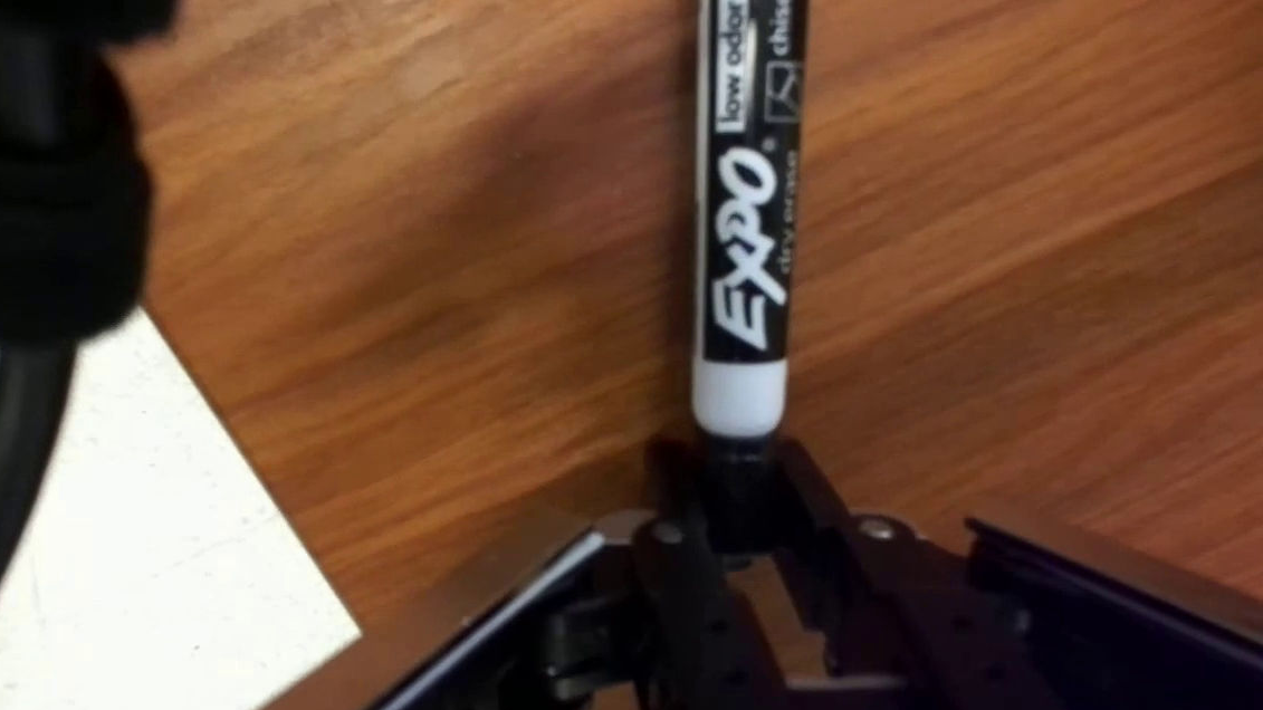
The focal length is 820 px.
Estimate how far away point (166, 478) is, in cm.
95.7
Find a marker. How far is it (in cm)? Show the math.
Location: (739, 174)
Edges: (697, 228), (795, 230)
Apparent size = √((795 − 697)² + (230 − 228)²) = 98 px
Physical size ≈ 1.6 cm
Depth = focal length × physical size / apparent size = 820 × 1.6 / 98 = 13.4 cm
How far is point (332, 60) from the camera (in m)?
0.143
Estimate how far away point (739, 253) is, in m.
0.136
